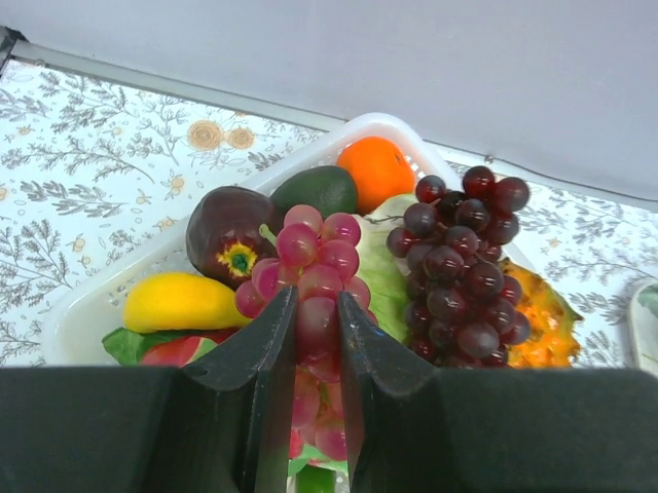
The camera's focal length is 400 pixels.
distance camera to the point at (419, 171)	37.2 cm
the point at (434, 51) depth (from camera)	38.1 cm
range delta the point at (264, 209) minus the point at (297, 282)	12.1 cm
